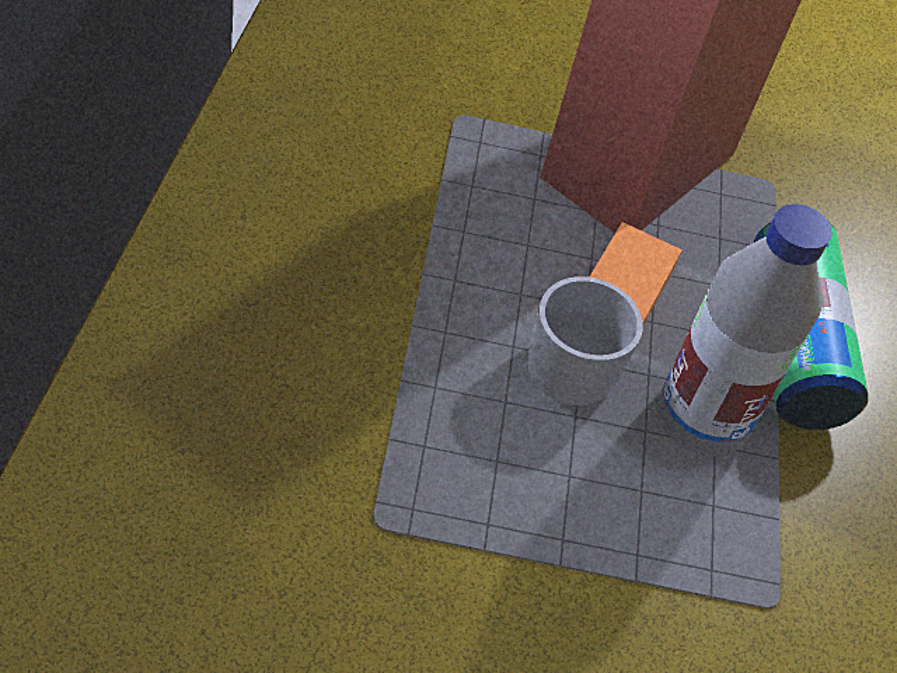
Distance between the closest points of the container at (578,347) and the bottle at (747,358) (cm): 2.4
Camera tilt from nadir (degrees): 39
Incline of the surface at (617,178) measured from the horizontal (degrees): 90
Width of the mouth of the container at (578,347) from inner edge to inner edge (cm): 5.4
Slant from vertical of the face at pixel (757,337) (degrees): 0
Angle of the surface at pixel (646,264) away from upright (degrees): 90
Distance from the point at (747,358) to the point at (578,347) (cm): 12.7
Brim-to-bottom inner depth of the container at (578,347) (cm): 4.2
